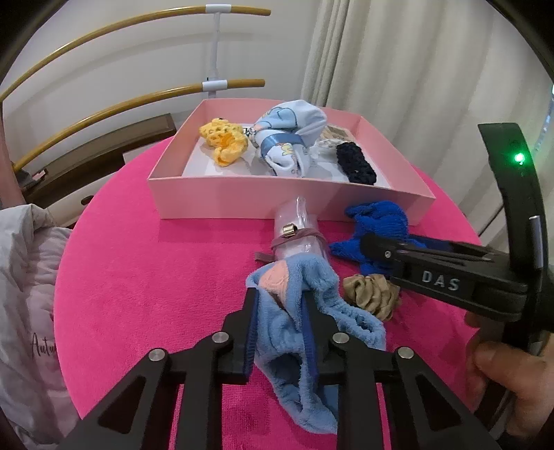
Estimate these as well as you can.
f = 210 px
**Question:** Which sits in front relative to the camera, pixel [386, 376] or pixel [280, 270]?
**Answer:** Pixel [386, 376]

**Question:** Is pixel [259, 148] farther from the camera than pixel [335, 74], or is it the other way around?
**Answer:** Pixel [335, 74]

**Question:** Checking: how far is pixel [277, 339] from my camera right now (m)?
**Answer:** 0.102 m

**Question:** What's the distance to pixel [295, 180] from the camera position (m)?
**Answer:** 0.181 m

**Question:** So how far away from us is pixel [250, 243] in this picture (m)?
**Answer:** 0.199 m

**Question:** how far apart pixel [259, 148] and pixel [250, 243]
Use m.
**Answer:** 0.118 m

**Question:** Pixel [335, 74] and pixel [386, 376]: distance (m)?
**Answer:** 1.513 m

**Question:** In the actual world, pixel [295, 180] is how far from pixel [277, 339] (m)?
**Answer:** 0.130 m

